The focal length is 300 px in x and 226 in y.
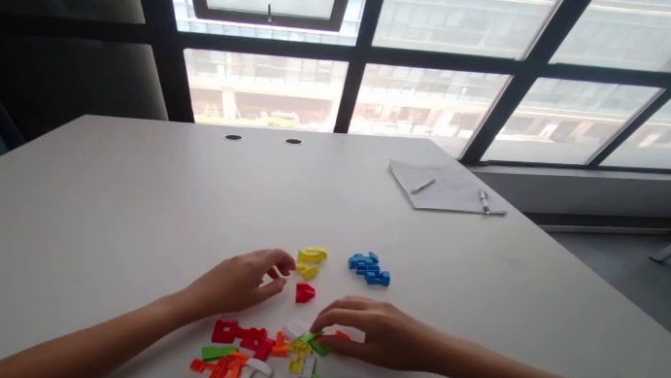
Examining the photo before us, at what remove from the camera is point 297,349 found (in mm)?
299

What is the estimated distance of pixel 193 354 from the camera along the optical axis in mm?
268

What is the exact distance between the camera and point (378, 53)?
1.57 m

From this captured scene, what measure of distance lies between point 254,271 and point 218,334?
0.11 meters

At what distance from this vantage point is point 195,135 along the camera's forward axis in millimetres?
992

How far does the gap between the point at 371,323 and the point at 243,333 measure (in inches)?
6.12

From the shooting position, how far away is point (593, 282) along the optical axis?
515mm

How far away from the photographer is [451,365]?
249 mm

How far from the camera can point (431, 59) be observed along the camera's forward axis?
1.67m

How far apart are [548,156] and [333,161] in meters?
1.79

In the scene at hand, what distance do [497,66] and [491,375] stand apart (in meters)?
1.93

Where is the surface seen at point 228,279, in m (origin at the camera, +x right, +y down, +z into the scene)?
(-0.120, 0.131, 0.308)

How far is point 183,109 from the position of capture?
1566 millimetres

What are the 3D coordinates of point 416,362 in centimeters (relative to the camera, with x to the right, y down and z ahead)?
(7.8, 21.4, 25.5)

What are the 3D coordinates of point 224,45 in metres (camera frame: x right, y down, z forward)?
(-0.456, -0.739, 1.379)

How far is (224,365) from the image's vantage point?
263 mm
